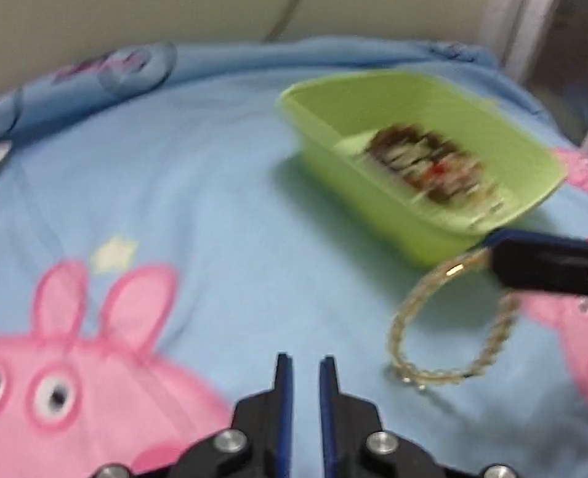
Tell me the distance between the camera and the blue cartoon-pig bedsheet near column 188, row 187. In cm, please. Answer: 25.1cm
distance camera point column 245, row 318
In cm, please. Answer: 18.6cm
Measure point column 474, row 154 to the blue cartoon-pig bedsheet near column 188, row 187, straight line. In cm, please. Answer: 23.6cm
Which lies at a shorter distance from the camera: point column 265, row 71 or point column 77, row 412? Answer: point column 77, row 412
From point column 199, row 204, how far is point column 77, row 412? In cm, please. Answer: 14.6cm
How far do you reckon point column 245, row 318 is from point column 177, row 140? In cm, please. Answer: 17.4cm
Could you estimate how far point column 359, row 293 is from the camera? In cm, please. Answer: 20.2cm
